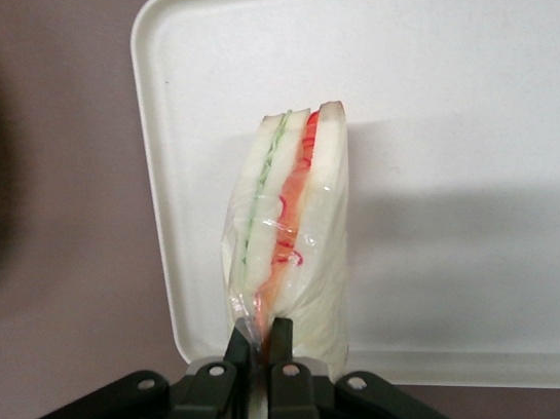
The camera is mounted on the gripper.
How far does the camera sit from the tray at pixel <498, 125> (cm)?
approximately 23.4 centimeters
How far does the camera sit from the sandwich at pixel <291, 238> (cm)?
approximately 16.3 centimeters
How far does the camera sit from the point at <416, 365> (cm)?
approximately 27.2 centimeters
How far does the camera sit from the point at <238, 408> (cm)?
approximately 12.6 centimeters
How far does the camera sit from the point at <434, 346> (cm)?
approximately 26.9 centimeters
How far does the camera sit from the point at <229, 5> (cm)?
approximately 25.0 centimeters
